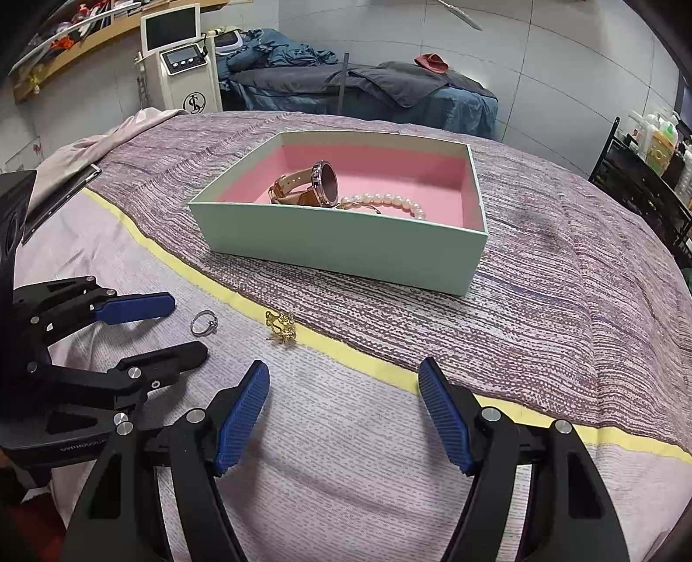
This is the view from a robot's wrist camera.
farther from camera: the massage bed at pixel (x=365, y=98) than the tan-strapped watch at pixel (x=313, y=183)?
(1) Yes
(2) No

1

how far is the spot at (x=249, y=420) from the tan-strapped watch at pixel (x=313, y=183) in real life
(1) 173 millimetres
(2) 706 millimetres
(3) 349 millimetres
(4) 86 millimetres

1

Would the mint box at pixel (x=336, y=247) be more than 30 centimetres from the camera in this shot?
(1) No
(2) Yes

1

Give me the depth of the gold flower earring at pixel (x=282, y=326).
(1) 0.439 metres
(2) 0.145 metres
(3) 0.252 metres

2

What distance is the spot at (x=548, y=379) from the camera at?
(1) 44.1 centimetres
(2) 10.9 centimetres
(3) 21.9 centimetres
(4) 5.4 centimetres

2

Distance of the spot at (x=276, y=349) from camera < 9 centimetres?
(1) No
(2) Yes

1

